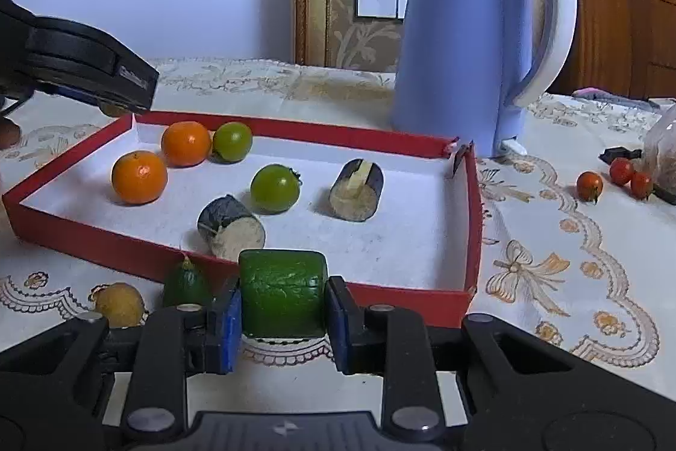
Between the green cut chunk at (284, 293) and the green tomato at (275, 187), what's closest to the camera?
The green cut chunk, I think.
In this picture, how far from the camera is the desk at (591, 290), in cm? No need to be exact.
It's roughly 24 centimetres from the lens.
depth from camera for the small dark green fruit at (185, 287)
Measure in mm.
Around 219 millimetres.
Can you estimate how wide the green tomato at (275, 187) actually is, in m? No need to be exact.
Just about 0.04 metres.
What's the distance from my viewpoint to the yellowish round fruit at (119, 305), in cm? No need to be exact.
Depth: 22 centimetres.
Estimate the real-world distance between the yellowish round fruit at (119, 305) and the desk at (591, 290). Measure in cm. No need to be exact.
The distance is about 29 centimetres.
